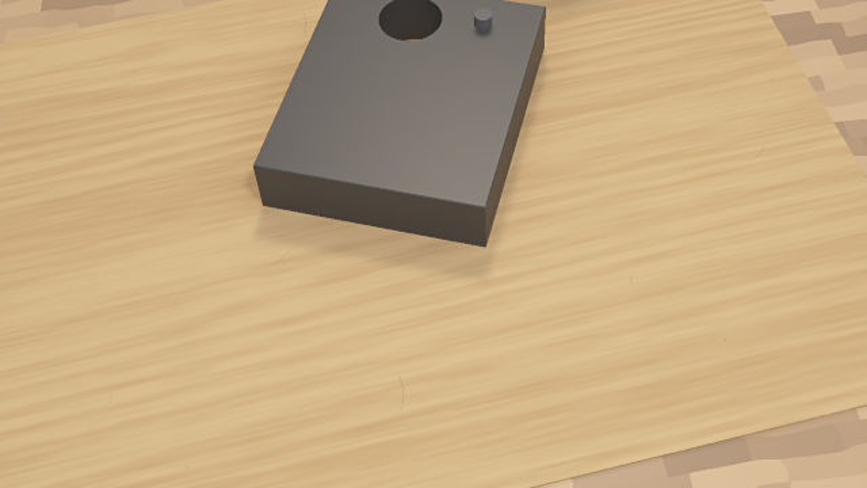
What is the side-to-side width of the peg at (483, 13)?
1 centimeter

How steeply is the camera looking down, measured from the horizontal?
53 deg

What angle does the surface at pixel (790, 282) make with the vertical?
90 deg

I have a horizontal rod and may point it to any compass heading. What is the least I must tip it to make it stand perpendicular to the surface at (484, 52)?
90 deg

